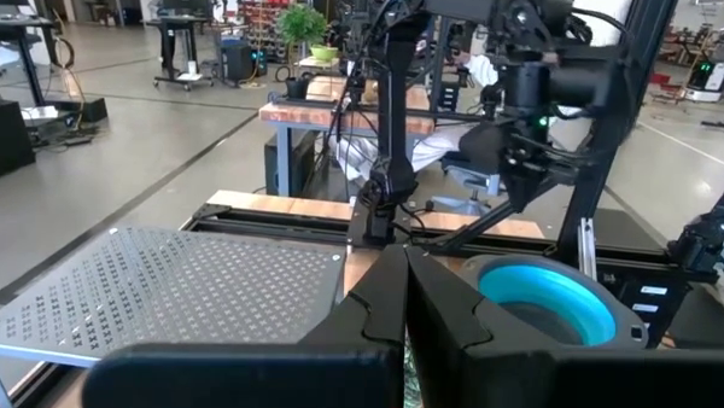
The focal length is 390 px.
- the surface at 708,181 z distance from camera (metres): 3.5
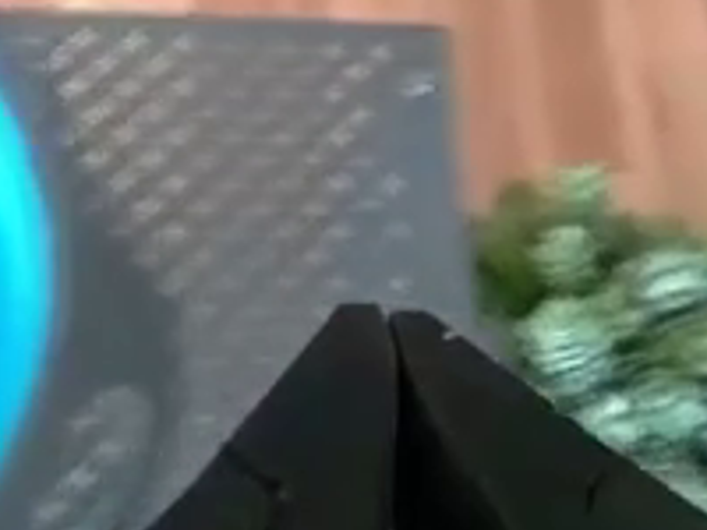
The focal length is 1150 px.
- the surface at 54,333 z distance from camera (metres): 0.2
